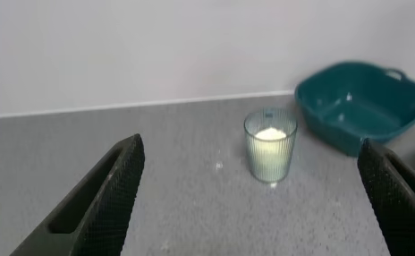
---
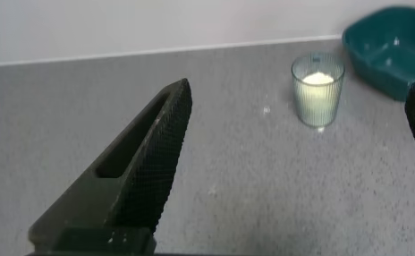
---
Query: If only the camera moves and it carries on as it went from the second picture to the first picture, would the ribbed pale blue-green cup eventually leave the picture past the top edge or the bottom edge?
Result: the bottom edge
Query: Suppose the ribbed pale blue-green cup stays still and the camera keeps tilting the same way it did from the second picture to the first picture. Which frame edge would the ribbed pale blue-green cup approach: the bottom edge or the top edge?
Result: the bottom edge
